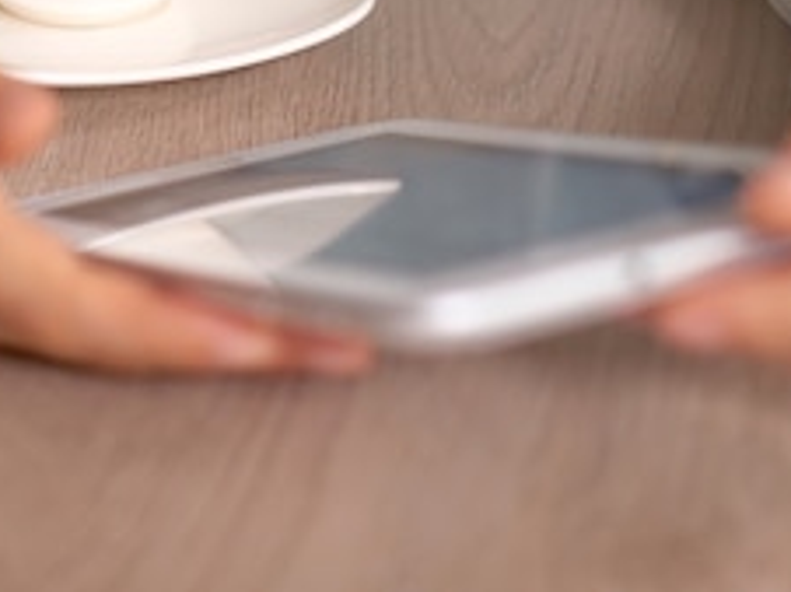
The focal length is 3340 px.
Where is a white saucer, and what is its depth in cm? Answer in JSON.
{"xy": [187, 33], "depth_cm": 89.9}
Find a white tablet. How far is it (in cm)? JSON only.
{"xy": [432, 225], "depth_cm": 73.5}
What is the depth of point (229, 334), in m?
0.725
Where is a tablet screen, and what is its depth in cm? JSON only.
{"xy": [397, 208], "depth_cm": 75.2}
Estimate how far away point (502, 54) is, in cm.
91.3
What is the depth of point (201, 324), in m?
0.724
